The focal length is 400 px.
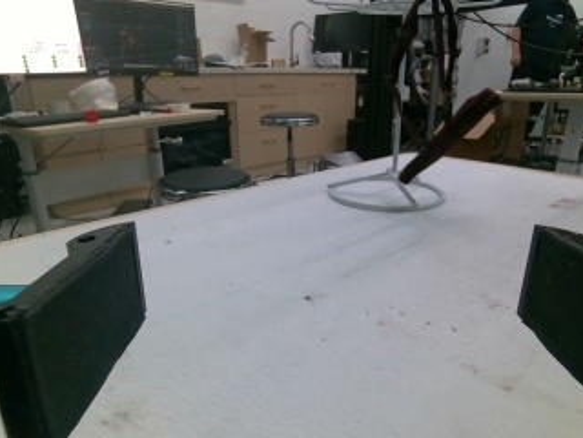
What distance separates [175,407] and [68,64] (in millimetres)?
1717

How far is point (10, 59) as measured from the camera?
1.372 m

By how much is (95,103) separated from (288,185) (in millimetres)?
1421

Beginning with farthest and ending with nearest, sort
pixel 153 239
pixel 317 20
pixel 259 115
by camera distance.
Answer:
pixel 317 20, pixel 259 115, pixel 153 239

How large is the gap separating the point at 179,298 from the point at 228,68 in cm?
275.9

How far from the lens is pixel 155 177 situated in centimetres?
201.1

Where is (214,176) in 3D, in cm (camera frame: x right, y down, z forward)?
(-26.8, -14.9, 137.6)

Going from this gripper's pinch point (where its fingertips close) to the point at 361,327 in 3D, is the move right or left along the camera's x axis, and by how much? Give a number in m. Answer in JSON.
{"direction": "right", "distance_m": 0.031}

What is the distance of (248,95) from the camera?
9.543ft

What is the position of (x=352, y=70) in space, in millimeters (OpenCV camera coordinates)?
(534, -1297, 3447)

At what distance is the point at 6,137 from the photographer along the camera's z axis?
2187 millimetres

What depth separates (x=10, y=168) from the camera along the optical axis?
224.0 centimetres

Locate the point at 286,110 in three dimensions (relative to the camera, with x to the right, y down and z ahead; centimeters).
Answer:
(-3.5, -86.4, 315.1)

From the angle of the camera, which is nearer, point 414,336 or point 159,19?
point 414,336

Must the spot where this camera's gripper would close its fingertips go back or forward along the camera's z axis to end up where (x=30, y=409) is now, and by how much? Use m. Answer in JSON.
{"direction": "back", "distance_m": 0.056}

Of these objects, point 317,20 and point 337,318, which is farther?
point 317,20

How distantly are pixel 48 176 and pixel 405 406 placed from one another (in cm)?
179.1

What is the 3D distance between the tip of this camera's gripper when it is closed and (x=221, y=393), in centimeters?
10.8

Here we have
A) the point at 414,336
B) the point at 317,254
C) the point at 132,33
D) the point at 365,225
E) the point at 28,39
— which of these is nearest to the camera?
the point at 414,336

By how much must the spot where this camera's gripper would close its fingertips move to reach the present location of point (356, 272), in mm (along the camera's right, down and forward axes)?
(38, 32, 178)

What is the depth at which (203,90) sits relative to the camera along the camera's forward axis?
105.47 inches

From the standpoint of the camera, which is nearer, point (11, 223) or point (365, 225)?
point (365, 225)

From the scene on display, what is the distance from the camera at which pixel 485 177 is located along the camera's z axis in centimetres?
54.8

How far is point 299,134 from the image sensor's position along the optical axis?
3289 mm

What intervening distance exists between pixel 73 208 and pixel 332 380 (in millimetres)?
2584

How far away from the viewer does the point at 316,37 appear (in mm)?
3637

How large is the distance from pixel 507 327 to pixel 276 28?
12.026ft
